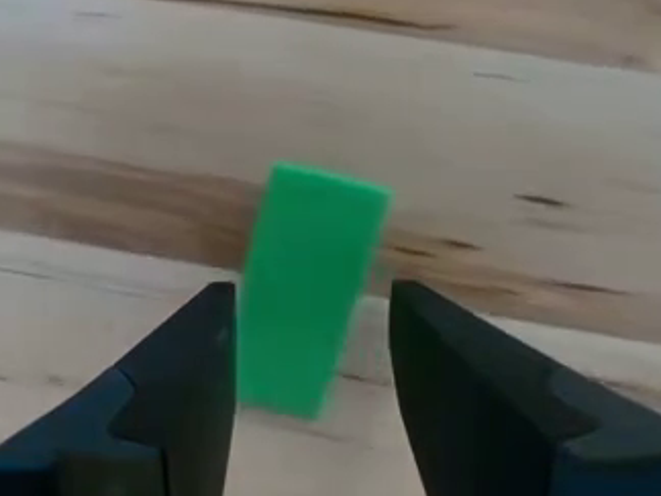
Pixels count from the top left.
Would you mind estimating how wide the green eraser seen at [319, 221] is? 19 mm.
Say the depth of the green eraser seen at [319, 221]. 109 mm.
